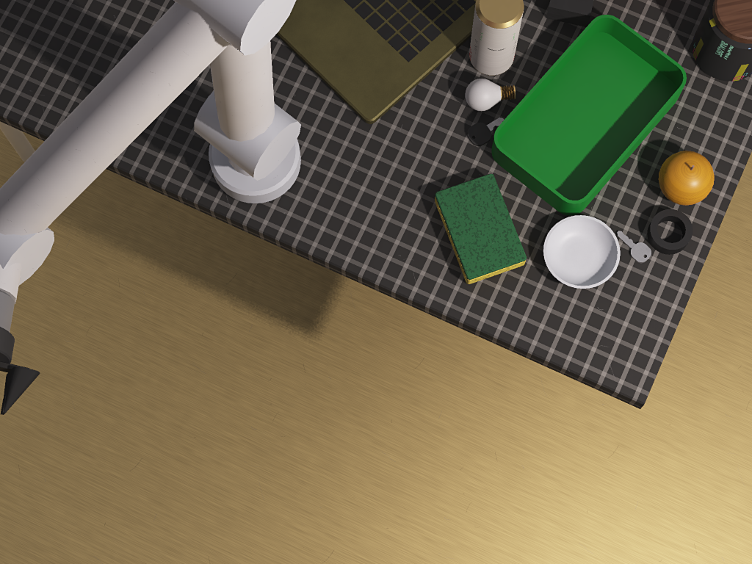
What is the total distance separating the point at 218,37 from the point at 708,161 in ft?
2.014

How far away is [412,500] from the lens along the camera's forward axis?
238.3cm

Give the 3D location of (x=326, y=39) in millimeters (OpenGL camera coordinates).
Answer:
(-58, 286, -1681)

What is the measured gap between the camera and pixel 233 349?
2456mm

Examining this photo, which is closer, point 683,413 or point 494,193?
point 494,193

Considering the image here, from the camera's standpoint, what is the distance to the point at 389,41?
1.679m

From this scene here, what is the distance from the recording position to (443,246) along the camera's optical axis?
5.329ft

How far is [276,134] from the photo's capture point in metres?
1.507

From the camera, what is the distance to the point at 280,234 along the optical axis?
1630 millimetres

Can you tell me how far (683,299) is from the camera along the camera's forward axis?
1605mm

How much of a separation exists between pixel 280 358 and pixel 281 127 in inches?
38.82

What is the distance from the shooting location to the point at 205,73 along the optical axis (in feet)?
5.526

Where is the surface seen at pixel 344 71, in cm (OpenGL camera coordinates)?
(-3.6, 24.6, -167.0)

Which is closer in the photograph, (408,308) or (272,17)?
(272,17)

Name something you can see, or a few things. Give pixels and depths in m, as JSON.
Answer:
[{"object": "bowl", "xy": [581, 252], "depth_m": 1.617}, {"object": "tray", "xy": [587, 114], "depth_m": 1.662}]

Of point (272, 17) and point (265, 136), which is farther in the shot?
point (265, 136)

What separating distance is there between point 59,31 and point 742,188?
1.322 metres

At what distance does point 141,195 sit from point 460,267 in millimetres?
1062
